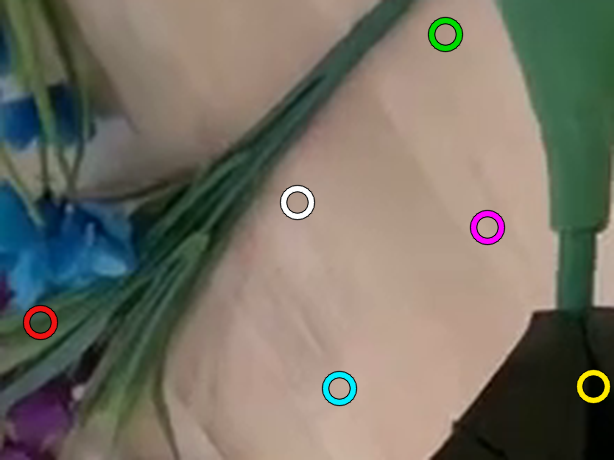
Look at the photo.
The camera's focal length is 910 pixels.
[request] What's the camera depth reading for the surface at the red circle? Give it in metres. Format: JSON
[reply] {"estimate_m": 0.310}
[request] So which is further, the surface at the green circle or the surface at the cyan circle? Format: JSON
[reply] {"estimate": "surface at the cyan circle"}
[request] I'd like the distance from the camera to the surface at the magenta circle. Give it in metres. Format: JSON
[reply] {"estimate_m": 0.217}
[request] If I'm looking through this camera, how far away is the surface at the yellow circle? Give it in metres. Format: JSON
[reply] {"estimate_m": 0.081}
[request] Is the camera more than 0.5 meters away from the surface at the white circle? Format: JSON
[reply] {"estimate": false}
